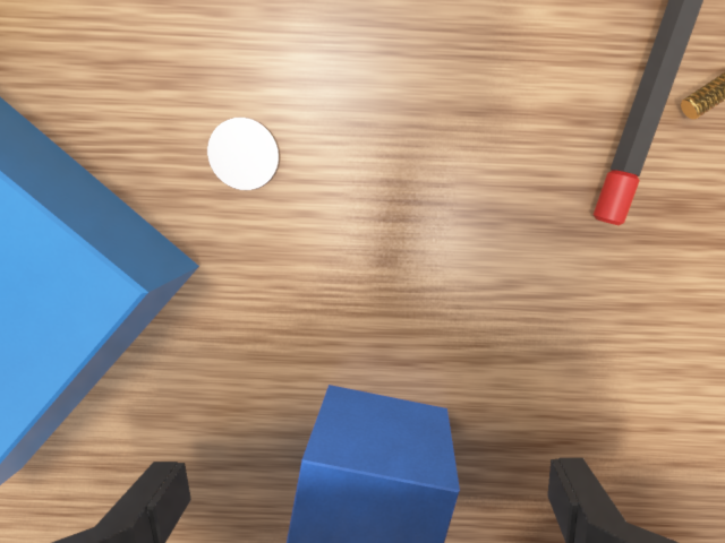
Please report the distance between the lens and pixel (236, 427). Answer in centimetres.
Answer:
It's about 14.4 cm away.
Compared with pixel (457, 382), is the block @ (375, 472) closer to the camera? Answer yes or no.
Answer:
yes
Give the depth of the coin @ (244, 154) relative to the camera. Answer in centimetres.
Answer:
I'd say 12.2 cm.
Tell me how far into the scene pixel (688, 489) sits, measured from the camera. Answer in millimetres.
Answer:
Pixel (688, 489) sits about 135 mm away.
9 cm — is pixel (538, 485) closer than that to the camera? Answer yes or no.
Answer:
no
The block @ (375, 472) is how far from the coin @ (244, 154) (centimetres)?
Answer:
Best guess: 8.4 cm.
